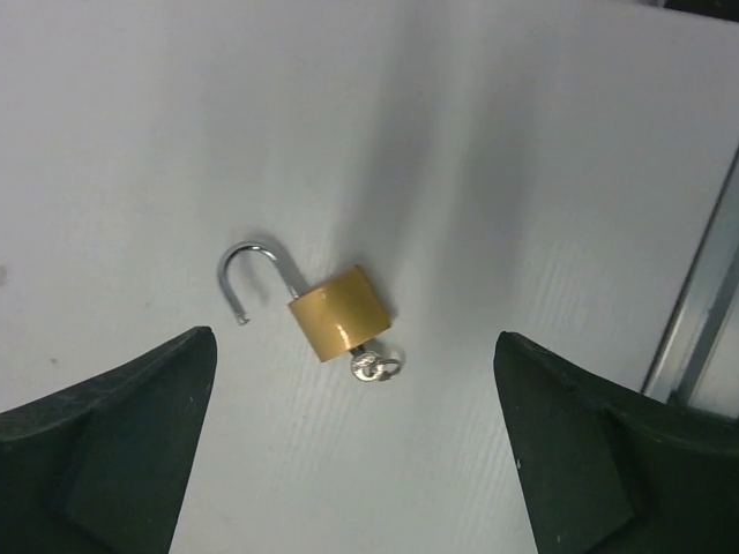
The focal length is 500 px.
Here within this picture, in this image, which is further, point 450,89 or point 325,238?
point 325,238

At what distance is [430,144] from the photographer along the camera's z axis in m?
0.209

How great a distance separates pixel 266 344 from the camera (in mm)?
240

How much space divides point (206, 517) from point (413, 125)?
229 mm

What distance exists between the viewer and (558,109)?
0.198 meters

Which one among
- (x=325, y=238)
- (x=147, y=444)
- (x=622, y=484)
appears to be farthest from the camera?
(x=325, y=238)

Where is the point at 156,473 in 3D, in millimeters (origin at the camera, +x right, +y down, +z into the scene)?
(-45, 42, 105)

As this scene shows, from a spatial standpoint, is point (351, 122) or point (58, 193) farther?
point (58, 193)

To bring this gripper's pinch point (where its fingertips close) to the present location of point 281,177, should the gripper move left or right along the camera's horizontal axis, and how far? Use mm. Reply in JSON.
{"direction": "left", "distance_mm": 34}

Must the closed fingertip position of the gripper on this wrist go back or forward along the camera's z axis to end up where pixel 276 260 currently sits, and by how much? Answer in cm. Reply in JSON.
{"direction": "forward", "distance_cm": 8.1}

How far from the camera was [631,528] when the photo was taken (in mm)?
75

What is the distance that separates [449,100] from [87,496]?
182 millimetres

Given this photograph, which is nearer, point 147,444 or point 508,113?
point 147,444

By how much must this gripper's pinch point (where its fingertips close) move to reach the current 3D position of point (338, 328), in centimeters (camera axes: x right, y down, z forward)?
(-0.9, 0.4, 7.0)

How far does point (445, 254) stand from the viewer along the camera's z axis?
21.8 cm

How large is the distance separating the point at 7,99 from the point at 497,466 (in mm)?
291

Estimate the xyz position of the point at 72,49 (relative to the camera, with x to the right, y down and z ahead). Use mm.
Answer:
(-135, -104, 224)

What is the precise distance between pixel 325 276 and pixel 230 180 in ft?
0.200

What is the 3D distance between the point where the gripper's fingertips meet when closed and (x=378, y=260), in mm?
78

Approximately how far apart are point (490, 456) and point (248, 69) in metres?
0.205

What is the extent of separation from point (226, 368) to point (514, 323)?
0.138 metres

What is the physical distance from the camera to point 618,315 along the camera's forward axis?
0.695ft

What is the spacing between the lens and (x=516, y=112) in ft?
0.659

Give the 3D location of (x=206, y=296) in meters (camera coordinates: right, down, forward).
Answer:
(-0.079, 0.009, 0.240)

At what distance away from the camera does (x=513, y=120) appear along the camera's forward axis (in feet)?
0.662

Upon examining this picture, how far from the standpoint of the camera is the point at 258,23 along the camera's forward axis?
0.686 ft

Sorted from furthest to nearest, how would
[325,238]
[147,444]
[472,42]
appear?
[325,238] > [472,42] > [147,444]
